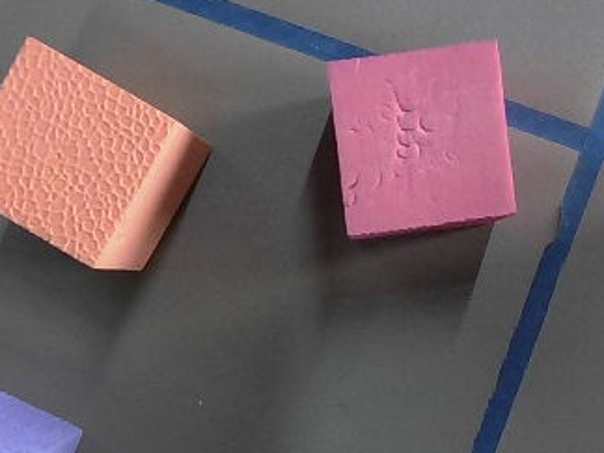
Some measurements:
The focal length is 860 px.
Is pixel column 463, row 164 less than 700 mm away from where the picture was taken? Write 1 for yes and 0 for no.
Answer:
1
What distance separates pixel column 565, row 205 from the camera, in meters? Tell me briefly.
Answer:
In camera coordinates, pixel column 565, row 205 has a depth of 0.345 m.
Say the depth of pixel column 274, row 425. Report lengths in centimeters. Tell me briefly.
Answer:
From the viewpoint of this photo, pixel column 274, row 425 is 35.1 cm away.
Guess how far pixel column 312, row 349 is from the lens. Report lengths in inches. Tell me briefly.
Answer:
Pixel column 312, row 349 is at a depth of 13.8 in.
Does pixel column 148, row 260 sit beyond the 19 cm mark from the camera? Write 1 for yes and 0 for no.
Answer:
1
